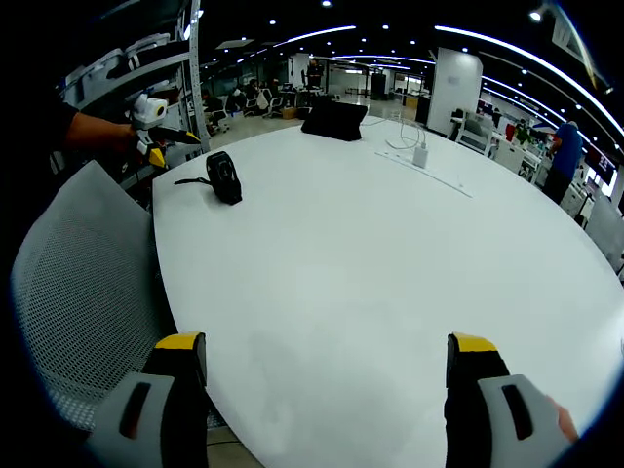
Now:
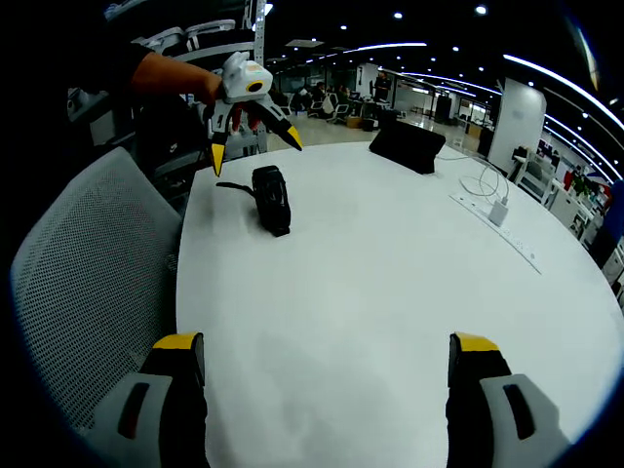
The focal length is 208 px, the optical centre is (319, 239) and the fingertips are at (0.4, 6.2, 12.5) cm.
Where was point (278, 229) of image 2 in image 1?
[233, 198]
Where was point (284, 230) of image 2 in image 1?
[237, 198]
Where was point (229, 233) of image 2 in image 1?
[193, 213]
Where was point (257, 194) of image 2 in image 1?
[212, 174]
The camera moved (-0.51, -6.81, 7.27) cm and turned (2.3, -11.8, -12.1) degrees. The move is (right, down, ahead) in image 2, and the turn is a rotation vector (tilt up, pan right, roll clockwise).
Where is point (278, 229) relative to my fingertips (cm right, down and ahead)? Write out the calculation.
Same point in image 1: (233, 198)
Lens distortion: too large to triangulate
Estimated depth ≈ 30.2 cm
Right of the camera = (x - centre x) × depth / focal length = (278 - 319) × 30.2 / 208 = -6.0 cm
Down from the camera = (y - centre y) × depth / focal length = (229 - 239) × 30.2 / 208 = -1.5 cm
From the fingertips = (right, down, depth) - fingertips = (-6.0, -1.5, 30.2) - (0.4, 6.2, 12.5) = (-6.4, -7.7, 17.7) cm
Between the fingers? no
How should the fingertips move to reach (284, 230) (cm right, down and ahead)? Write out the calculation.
Same point in image 1: (237, 198)
Lens distortion: too large to triangulate
Estimated depth ≈ 30.7 cm
Right of the camera = (x - centre x) × depth / focal length = (284 - 319) × 30.7 / 208 = -5.2 cm
Down from the camera = (y - centre y) × depth / focal length = (230 - 239) × 30.7 / 208 = -1.3 cm
From the fingertips = (right, down, depth) - fingertips = (-5.2, -1.3, 30.7) - (0.4, 6.2, 12.5) = (-5.6, -7.5, 18.2) cm
Between the fingers? no
